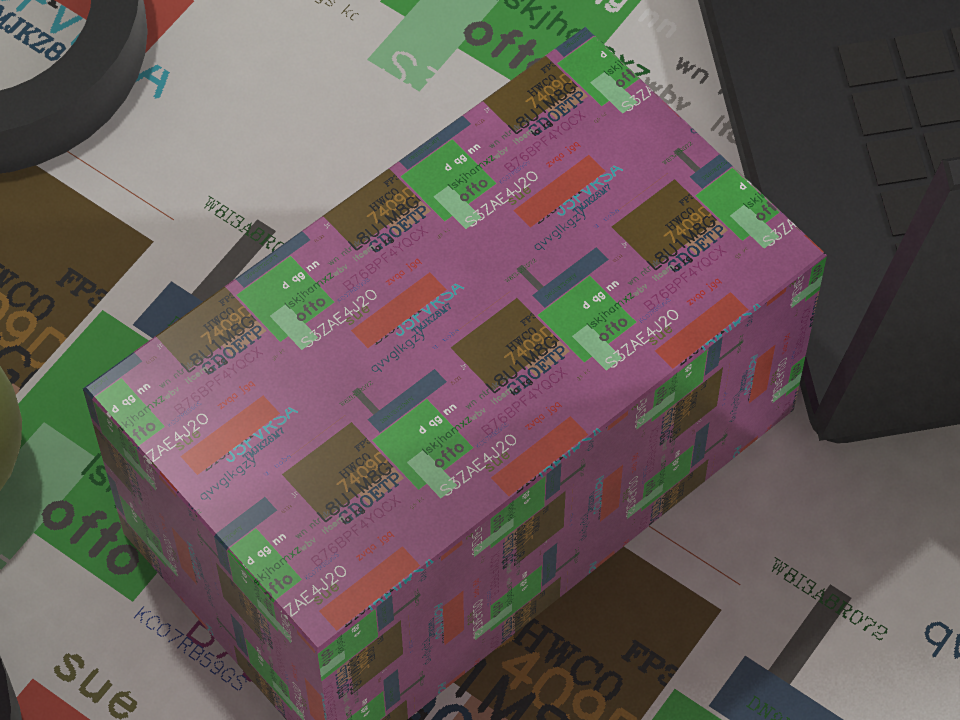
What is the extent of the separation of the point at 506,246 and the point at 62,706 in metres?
0.190

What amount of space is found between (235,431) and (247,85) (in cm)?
20.1

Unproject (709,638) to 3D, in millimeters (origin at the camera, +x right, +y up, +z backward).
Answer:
(68, -83, -820)

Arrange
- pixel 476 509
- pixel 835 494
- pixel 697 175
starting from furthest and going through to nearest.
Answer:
pixel 835 494 > pixel 697 175 > pixel 476 509

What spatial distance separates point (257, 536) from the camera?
0.730 m

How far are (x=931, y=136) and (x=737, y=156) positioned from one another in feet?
0.205

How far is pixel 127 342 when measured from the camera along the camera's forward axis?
0.868 m

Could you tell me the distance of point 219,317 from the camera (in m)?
0.761

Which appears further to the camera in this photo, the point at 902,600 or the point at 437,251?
the point at 902,600

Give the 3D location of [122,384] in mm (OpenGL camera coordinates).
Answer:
(-97, -7, -752)

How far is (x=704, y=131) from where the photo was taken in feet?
2.965

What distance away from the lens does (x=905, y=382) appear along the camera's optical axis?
2.609 feet

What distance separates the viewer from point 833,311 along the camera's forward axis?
85.8 cm

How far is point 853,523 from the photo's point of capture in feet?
2.748

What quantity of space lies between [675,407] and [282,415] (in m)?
0.111

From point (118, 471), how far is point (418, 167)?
121mm

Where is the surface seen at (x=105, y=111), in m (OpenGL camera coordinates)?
(-0.122, 0.081, -0.901)

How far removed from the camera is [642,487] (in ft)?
2.642

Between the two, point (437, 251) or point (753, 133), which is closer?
point (437, 251)

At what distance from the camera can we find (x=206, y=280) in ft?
2.881

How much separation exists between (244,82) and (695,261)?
0.210 meters

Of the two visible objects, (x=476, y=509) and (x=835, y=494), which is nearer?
(x=476, y=509)

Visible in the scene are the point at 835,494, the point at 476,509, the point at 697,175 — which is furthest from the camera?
the point at 835,494
